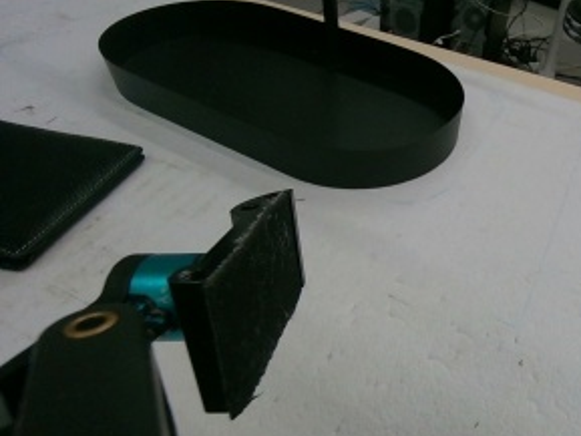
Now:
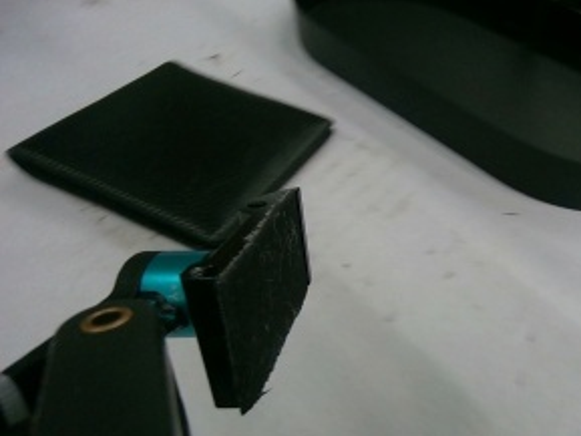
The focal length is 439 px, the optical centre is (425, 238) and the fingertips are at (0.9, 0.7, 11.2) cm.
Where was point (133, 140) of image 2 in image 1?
out of view
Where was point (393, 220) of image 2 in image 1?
[196, 219]
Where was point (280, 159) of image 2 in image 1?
[88, 184]
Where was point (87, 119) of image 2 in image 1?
out of view
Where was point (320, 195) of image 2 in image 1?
[130, 209]
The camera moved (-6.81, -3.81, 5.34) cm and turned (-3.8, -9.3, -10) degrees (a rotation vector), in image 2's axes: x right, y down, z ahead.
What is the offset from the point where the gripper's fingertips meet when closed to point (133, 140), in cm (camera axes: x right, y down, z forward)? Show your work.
Match in image 1: out of view, so can't triangulate
Depth ≈ 21.1 cm
Right of the camera ≈ -14.2 cm
Down from the camera ≈ -4.8 cm
Offset = (right, down, depth) - fingertips = (-14.2, -4.8, 21.1) - (0.9, 0.7, 11.2) = (-15.1, -5.5, 9.9) cm
Between the fingers? no
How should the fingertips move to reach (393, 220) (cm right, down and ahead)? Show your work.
Match in image 1: (196, 219)
Lens distortion: small
With the camera's turn undone = (196, 219) rotated by (3.8, 9.3, 10) degrees = (287, 161)
Disparity in x = 287 - 393 = -106 px
Pixels from centre = 287 - 425 = -138 px
Depth = (focal length × move right - pixels from centre × move ahead) / disparity = (439 × (-6.81) - (-138) × 5.34) / (-106) = (-2989.59 - (-736.92)) / (-106) = -2252.67 / (-106) = 21.3 cm
Right of the camera = (x - centre x) × depth / focal length = (393 - 425) × 21.3 / 439 = -1.6 cm
Down from the camera = (y - centre y) × depth / focal length = (220 - 238) × 21.3 / 439 = -0.9 cm
Offset = (right, down, depth) - fingertips = (-1.6, -0.9, 21.3) - (0.9, 0.7, 11.2) = (-2.5, -1.6, 10.1) cm
Between the fingers? no
